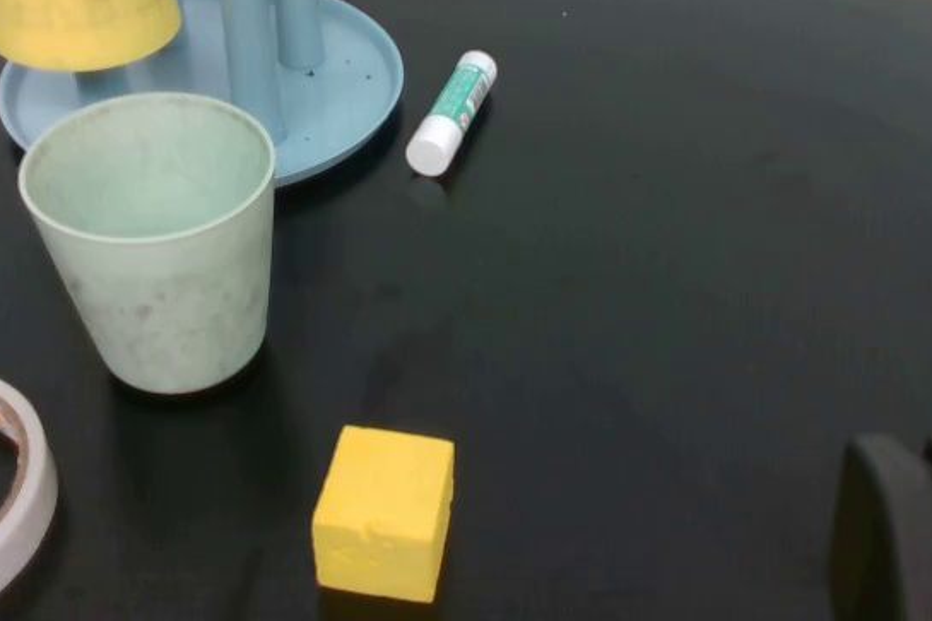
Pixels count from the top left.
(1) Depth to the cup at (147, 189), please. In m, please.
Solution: The depth is 0.352 metres.
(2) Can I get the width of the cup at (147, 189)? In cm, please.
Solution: Just about 6.8 centimetres.
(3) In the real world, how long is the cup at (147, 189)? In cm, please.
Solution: Best guess, 9.8 centimetres.
